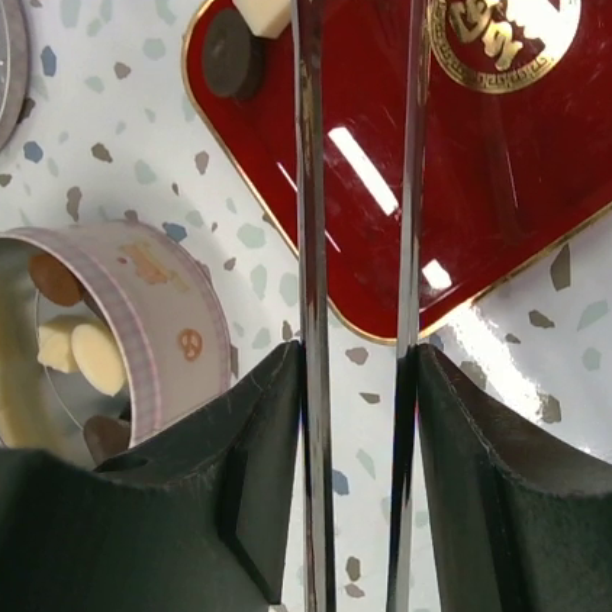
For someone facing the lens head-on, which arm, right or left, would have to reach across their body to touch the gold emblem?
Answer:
right
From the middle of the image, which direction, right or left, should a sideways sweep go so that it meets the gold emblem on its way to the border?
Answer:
right
